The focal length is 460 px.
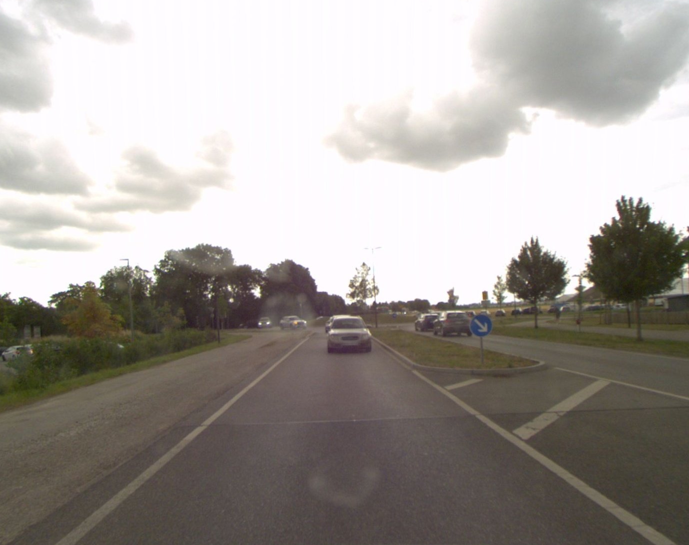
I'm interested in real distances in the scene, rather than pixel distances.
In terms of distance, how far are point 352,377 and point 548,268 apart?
84.0 feet

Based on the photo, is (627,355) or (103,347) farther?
(103,347)

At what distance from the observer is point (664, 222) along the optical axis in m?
22.5

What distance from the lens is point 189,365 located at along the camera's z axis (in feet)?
58.2

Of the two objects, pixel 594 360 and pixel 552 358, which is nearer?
pixel 594 360

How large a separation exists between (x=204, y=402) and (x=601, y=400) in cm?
745

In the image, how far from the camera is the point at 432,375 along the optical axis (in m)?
11.3

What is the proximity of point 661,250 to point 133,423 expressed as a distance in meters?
22.3

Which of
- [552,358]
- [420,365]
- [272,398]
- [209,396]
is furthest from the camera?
[552,358]

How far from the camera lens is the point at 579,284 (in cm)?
4756

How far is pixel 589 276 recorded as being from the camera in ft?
75.6

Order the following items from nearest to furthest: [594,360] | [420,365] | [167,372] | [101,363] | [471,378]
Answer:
[471,378] → [420,365] → [594,360] → [167,372] → [101,363]

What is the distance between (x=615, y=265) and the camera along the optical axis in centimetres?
2199

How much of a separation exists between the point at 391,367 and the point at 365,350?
16.6 feet

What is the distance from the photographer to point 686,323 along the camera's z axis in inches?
1312

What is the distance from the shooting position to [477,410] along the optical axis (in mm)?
7306

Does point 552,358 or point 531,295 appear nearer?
point 552,358

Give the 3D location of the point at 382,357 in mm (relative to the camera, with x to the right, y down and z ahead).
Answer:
(1322, 3123, 16232)

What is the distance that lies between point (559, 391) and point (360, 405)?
3.99 m

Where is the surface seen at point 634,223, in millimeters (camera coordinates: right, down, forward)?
(13822, -2220, 22615)

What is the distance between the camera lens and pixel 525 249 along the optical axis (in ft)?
112

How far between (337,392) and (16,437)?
5758 millimetres

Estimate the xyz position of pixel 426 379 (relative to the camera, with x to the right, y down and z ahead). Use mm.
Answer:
(1926, 2598, 10755)
